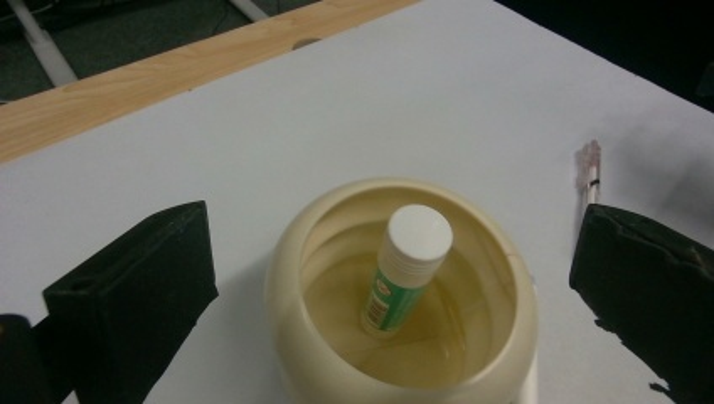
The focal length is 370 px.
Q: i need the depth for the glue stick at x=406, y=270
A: 142 mm
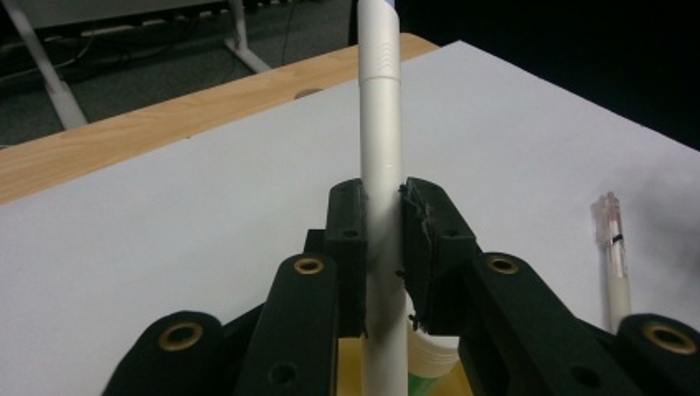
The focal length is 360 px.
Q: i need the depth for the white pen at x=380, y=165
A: 90 mm
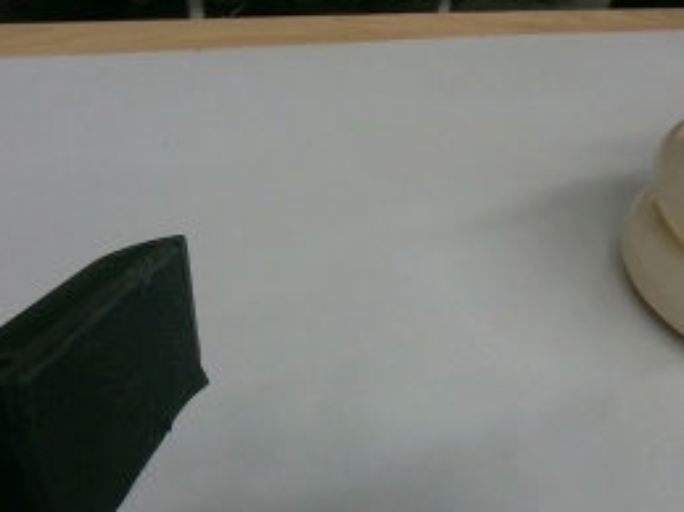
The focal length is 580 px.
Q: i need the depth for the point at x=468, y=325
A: 206 mm
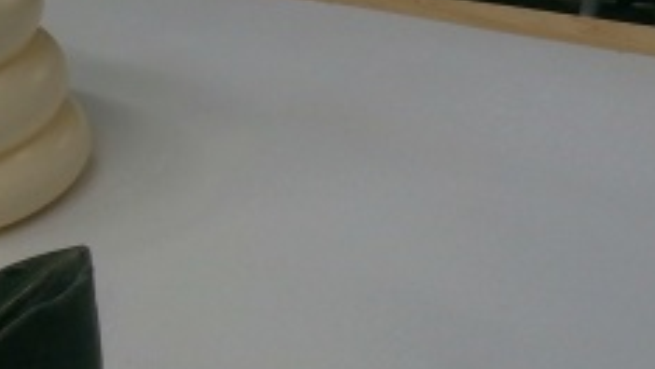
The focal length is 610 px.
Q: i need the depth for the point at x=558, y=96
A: 324 mm
